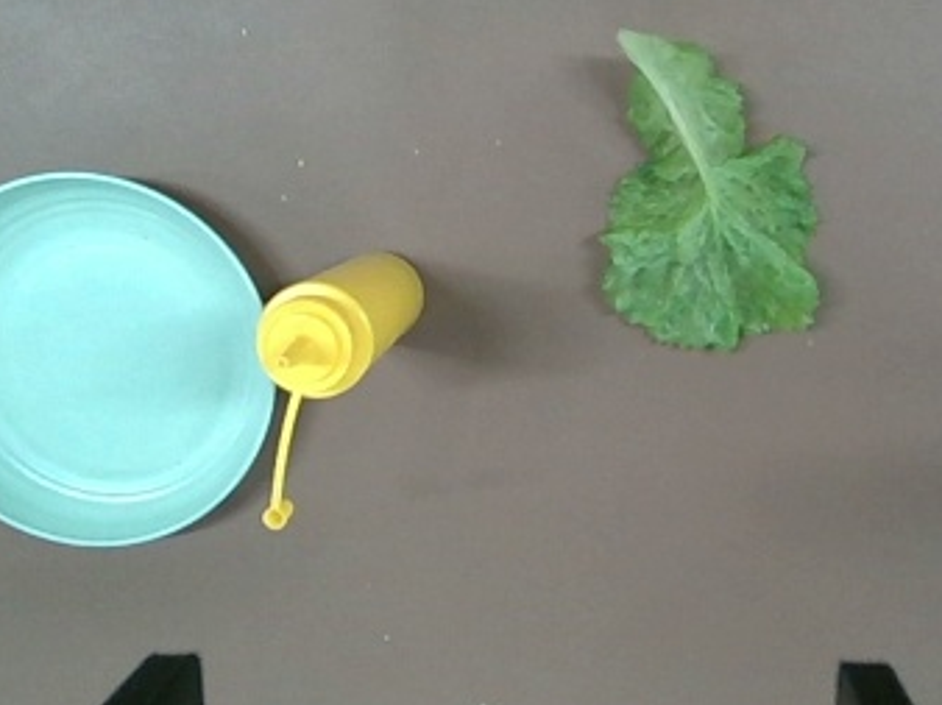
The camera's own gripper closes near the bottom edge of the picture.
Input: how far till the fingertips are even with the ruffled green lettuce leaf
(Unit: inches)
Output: approximately 15.3 inches
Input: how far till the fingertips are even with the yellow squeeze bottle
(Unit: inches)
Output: approximately 10.3 inches
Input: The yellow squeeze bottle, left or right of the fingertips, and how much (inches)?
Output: left by 3.5 inches
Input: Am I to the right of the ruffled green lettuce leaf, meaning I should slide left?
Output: no
